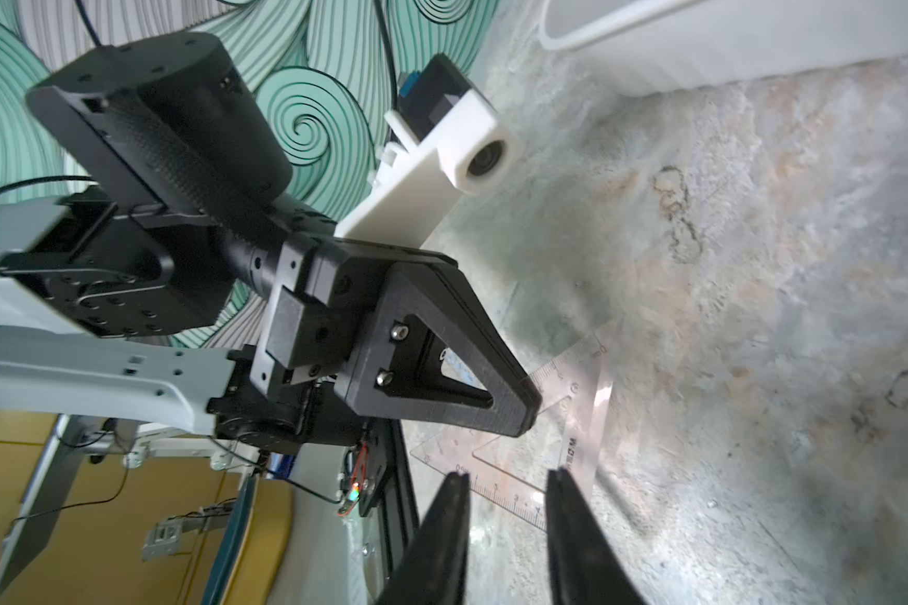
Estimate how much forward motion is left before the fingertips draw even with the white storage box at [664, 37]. Along where the gripper points, the separation between its tips and the white storage box at [664, 37] is 10.8 cm.
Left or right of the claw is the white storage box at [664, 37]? The white storage box at [664, 37] is positioned to the gripper's right.
